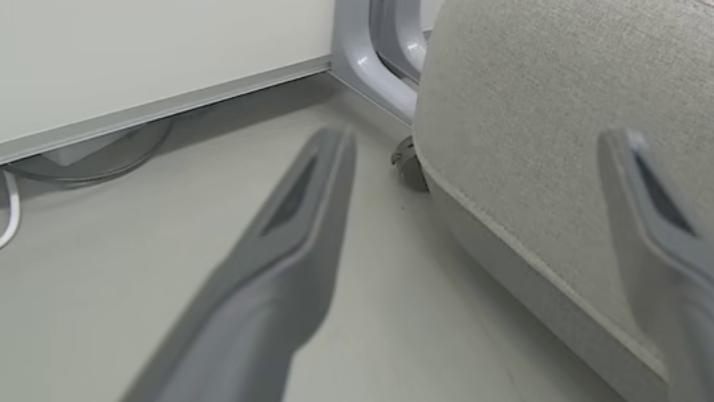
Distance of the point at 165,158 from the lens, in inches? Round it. 28 in
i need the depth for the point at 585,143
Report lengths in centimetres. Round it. 38 cm
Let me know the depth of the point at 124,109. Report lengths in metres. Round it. 0.63 m
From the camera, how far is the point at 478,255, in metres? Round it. 0.54 m
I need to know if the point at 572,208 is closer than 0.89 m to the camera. yes
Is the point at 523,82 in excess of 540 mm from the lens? no
